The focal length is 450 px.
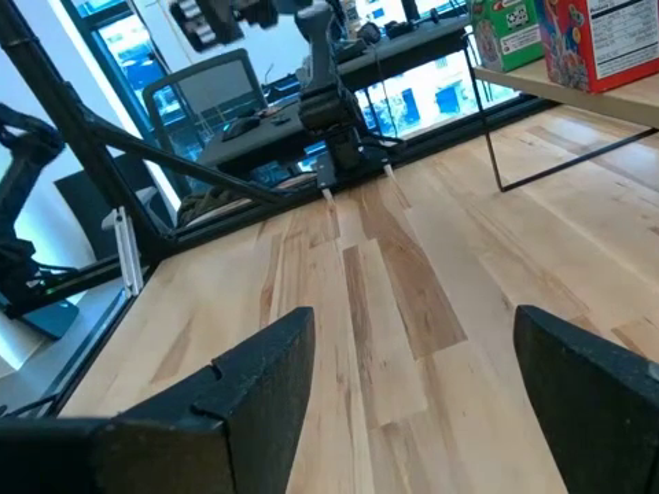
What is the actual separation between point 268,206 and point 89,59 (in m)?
3.396

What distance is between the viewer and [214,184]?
73.8 cm

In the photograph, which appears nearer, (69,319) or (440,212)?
(440,212)

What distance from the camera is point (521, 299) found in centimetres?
33.9

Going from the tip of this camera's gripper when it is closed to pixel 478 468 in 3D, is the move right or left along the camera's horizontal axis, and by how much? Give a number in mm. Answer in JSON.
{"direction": "right", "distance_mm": 60}

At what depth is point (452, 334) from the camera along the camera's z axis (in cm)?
34.1

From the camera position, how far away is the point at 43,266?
2.840ft

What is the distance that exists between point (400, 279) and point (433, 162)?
0.317 meters

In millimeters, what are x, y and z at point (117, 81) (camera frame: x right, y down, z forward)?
(-1629, -1283, 3630)

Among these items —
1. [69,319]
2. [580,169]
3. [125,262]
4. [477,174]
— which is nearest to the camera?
[580,169]

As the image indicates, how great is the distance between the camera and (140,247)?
2.558ft

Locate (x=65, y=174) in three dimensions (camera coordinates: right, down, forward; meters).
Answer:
(-2.015, -0.554, 3.643)

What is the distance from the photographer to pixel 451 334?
0.342 meters

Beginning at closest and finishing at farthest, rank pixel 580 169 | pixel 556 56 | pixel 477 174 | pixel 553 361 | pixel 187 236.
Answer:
pixel 553 361, pixel 556 56, pixel 580 169, pixel 477 174, pixel 187 236

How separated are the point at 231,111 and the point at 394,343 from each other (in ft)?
5.387

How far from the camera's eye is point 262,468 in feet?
0.245

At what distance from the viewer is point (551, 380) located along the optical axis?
8.2 cm

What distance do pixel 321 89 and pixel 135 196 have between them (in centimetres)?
34.9

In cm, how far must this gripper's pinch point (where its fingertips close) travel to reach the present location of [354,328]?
29.7

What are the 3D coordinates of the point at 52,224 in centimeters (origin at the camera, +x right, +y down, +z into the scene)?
(-203.7, -16.8, 352.7)

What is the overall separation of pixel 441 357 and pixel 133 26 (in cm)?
394.9

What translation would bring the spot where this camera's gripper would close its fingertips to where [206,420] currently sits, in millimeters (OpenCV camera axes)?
(-38, 4, -47)

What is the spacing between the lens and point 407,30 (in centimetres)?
126.7

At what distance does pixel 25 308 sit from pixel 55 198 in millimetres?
3224

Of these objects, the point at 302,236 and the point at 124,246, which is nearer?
the point at 302,236

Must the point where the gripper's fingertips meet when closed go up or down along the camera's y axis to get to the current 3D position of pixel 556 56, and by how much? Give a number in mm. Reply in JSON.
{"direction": "up", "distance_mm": 142}

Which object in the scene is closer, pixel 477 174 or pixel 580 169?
pixel 580 169
